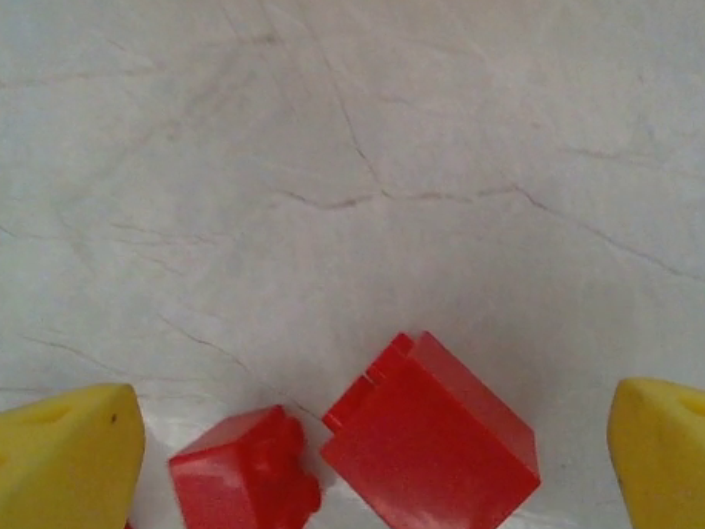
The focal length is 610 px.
**Question:** Which way should I slide the picture under the crop box to centre the smaller red brick near 245,485, left or right?
**Answer:** right

**Question:** Moving the smaller red brick near 245,485 only sideways to close the gap with the large red brick near 430,435, does it go right or left?
**Answer:** right

